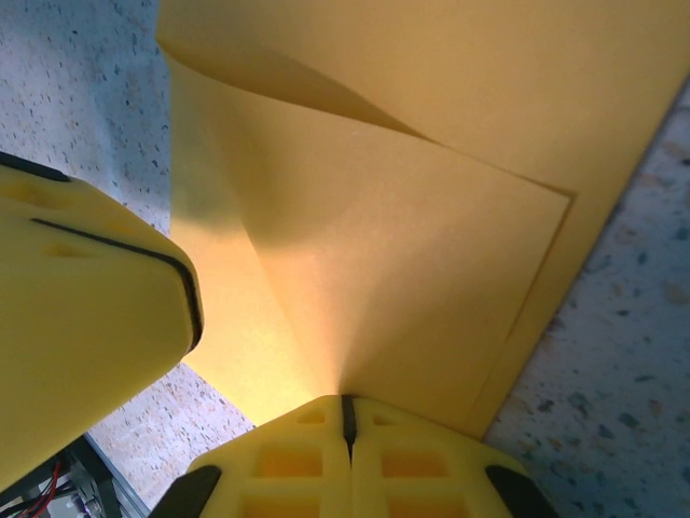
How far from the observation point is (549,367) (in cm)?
6.1

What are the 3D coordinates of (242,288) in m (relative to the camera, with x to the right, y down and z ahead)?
(-0.026, 0.006, 0.106)

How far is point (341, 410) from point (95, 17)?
4.71 inches

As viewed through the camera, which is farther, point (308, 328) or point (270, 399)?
point (270, 399)

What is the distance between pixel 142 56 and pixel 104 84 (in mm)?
26

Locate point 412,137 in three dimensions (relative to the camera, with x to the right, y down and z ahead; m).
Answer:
(0.010, -0.019, 0.063)

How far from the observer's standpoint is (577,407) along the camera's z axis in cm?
6.0

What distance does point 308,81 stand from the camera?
0.072 m

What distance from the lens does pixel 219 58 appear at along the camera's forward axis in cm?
8.5

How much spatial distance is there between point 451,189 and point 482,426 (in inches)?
1.60

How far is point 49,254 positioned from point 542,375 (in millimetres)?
69

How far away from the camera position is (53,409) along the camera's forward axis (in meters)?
0.051

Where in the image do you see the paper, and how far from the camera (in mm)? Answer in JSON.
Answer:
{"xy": [410, 248], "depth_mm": 70}

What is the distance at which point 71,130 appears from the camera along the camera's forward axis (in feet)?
0.481

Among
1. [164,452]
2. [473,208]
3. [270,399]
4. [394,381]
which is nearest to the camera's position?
[473,208]

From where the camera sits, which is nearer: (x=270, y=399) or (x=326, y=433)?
(x=326, y=433)

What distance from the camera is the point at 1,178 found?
6.8 cm

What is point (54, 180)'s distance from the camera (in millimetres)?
75
